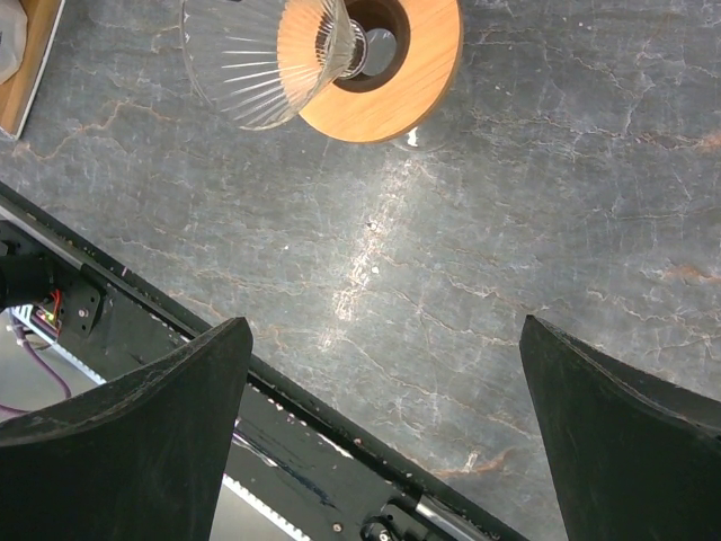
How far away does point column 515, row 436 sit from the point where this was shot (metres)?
It's 0.427 metres away.
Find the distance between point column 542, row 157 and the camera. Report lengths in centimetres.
Its depth is about 39.4 centimetres.
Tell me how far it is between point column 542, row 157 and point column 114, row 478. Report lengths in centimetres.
Best guess: 38.9 centimetres.
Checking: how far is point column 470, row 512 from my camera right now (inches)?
Somewhere near 17.9 inches.
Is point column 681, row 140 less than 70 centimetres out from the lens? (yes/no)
yes
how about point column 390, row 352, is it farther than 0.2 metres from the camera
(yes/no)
yes
